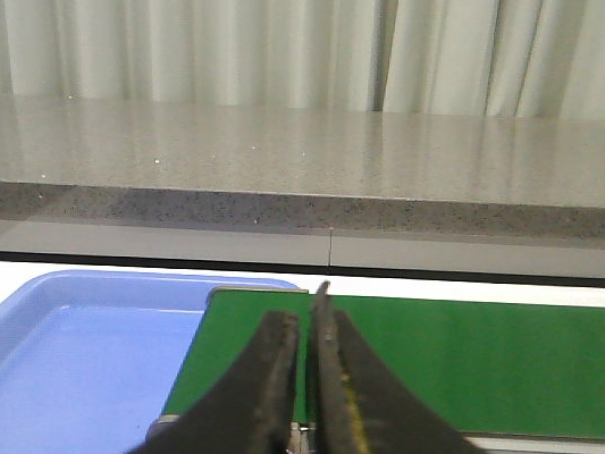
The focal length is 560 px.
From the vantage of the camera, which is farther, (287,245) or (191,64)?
(191,64)

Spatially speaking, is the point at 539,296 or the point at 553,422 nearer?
the point at 553,422

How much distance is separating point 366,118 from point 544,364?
2.597ft

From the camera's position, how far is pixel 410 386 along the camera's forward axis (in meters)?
0.34

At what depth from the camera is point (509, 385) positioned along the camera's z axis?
342 mm

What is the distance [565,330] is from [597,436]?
4.40 inches

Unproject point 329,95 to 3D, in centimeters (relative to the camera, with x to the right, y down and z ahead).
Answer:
(5.9, -28.6, 121.0)

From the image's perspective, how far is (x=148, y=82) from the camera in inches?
47.19

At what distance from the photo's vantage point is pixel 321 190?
2.042 ft

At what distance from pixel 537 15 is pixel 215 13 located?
25.52 inches

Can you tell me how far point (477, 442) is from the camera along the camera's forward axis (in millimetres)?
302

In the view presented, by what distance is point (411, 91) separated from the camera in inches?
47.00

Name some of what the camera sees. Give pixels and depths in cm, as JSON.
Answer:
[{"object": "blue tray", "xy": [45, 380], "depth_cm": 43.8}]

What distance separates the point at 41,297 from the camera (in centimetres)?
52.2

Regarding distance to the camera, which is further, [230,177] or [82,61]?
[82,61]

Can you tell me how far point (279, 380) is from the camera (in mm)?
88

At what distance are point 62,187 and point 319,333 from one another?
1.869 feet

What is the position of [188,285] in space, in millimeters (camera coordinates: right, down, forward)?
(-109, 56, 538)
